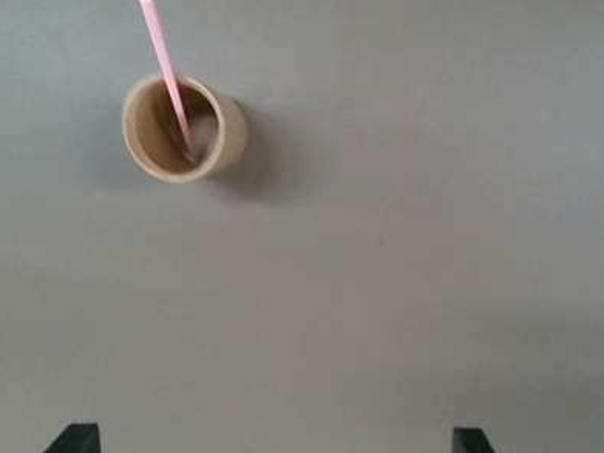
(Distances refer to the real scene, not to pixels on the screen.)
Report the point-to-point distance between pixel column 433, row 84 and pixel column 542, row 336.
=> 27.6 centimeters
What distance separates pixel column 297, row 425 from the camera?
=> 62.5 centimeters
Find the real distance, not the image one, between pixel column 492, row 6 and pixel column 297, row 425.
=> 46.0 centimeters
Compute the depth of pixel column 433, row 84 in camera coordinates.
=> 56.9 centimeters
How far away from the viewer does pixel column 530, row 11 sit?
=> 55.5 centimeters
